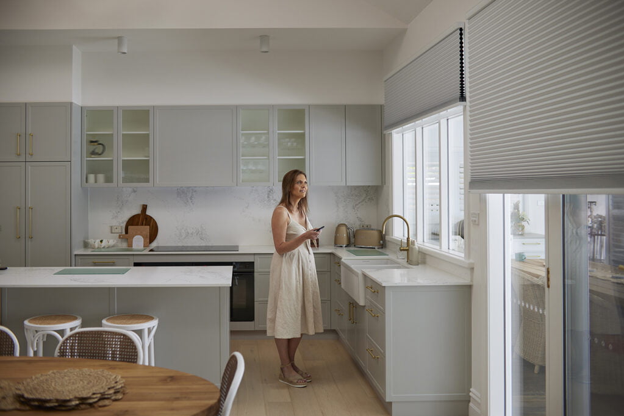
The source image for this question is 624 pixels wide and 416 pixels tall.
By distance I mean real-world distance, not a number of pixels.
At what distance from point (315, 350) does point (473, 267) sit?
211 cm

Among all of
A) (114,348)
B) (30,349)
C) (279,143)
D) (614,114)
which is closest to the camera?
(614,114)

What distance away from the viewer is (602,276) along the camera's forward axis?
7.03 ft

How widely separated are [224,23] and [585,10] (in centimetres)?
327

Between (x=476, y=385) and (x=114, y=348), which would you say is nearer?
(x=114, y=348)

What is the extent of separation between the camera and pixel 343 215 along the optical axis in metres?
5.69

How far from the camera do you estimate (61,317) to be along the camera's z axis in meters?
3.29

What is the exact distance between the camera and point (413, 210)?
4788mm

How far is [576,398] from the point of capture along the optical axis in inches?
91.5

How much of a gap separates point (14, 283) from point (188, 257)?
2.01 m

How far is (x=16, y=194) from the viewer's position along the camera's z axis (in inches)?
196

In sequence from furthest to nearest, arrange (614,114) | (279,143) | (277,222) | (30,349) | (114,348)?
(279,143) → (277,222) → (30,349) → (114,348) → (614,114)

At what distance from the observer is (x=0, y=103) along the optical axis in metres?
4.98

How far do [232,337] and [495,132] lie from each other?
350cm

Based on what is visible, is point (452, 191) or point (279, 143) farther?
point (279, 143)

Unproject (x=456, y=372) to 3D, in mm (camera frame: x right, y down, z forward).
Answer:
(930, 1058, 3282)

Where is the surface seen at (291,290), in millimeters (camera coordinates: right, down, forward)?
(-147, 604, 3726)

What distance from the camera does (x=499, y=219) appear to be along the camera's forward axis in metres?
3.02

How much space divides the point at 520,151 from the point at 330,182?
2876 millimetres

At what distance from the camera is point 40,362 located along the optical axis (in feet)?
6.93

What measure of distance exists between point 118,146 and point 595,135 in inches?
177

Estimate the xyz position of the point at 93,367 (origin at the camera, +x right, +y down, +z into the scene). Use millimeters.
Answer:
(-868, 634, 2029)

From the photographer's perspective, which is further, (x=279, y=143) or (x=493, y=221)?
(x=279, y=143)
